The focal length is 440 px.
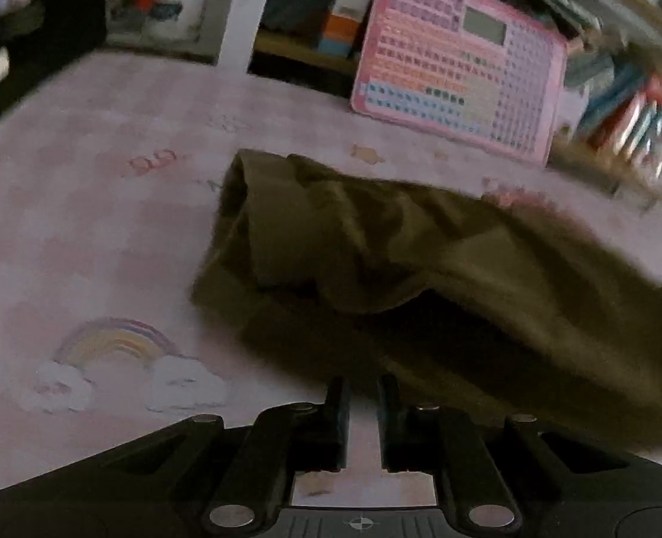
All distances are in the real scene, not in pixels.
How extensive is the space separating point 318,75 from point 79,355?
1.683 feet

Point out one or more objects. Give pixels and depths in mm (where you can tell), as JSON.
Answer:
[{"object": "olive-green garment", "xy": [455, 273]}, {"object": "bookshelf", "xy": [646, 107]}, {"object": "pink toy keyboard board", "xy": [455, 61], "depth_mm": 508}, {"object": "pink patterned tablecloth", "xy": [65, 227], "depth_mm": 236}]

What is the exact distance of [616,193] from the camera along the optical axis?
67.1 centimetres

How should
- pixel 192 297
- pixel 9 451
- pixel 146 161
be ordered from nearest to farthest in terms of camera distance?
1. pixel 9 451
2. pixel 192 297
3. pixel 146 161

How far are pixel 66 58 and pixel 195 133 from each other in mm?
221

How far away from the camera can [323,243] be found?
21.1cm

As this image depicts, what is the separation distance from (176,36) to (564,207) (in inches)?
22.20

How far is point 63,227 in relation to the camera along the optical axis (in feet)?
0.773

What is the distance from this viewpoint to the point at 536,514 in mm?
56

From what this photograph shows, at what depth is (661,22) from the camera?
458 mm

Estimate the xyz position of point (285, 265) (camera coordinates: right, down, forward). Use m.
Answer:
(-0.021, -0.002, 0.209)

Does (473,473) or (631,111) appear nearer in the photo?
(473,473)

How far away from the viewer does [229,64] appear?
19.63 inches

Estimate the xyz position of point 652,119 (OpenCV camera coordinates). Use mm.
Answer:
(646, -312, 690)

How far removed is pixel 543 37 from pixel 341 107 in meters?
0.329

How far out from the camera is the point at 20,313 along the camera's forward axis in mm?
184

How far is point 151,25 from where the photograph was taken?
50.2 cm

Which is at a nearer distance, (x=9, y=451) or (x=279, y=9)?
(x=9, y=451)
